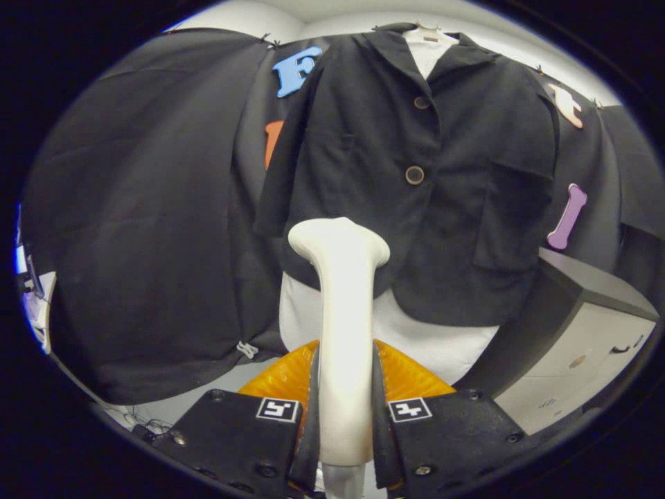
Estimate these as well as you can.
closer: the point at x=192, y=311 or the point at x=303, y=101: the point at x=303, y=101
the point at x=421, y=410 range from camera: 0.054 meters
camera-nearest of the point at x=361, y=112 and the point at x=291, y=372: the point at x=291, y=372
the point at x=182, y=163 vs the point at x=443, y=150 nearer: the point at x=443, y=150
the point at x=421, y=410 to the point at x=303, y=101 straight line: 0.428 meters
